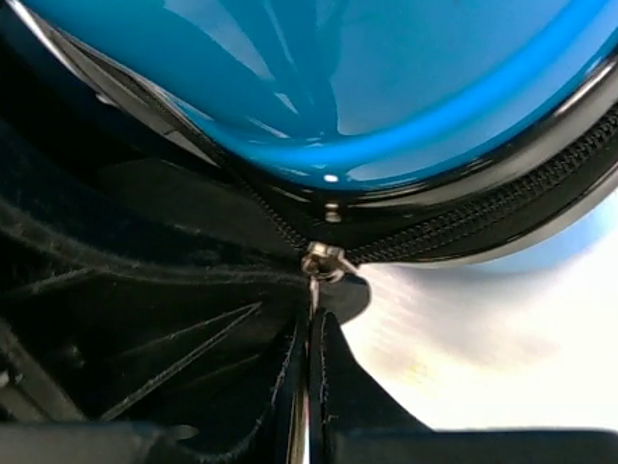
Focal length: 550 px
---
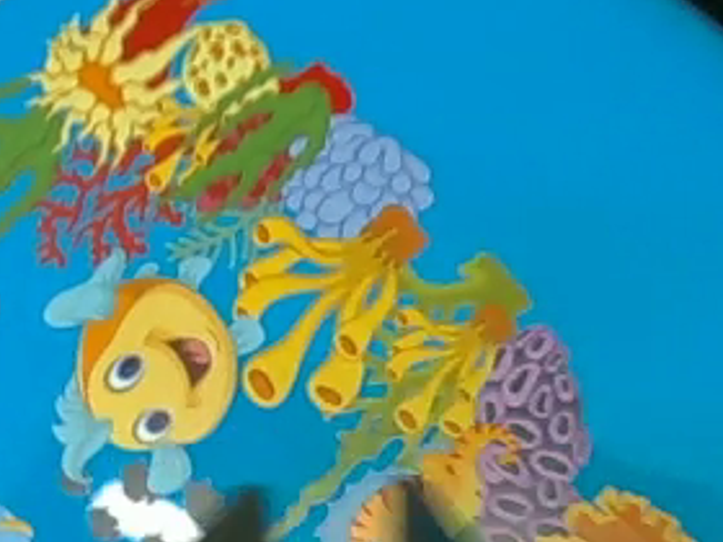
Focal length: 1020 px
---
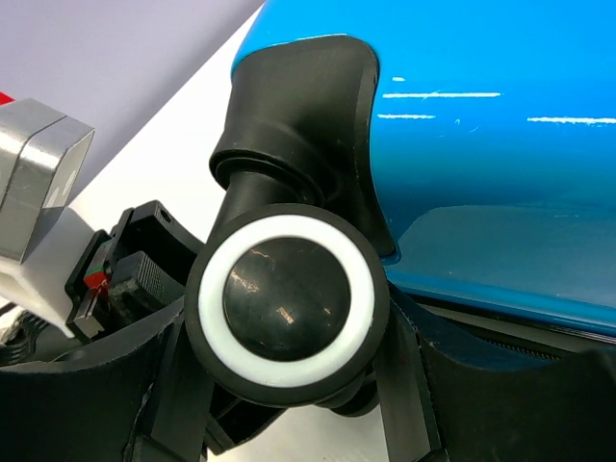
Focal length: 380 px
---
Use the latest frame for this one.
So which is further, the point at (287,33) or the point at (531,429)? point at (287,33)
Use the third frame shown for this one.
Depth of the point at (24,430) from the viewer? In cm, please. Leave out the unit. 6.4
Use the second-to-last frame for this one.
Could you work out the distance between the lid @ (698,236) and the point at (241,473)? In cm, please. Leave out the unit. 11.2
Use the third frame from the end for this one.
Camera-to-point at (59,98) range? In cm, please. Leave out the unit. 11.7
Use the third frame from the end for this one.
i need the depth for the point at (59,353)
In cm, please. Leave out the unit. 10.8
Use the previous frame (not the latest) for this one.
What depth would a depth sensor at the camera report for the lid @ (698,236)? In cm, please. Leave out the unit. 21.2
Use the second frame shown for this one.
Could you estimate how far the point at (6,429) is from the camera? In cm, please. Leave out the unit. 25.9
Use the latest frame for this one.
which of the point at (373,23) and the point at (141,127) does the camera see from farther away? point at (141,127)
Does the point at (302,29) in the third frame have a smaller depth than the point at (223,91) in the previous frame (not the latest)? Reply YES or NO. YES
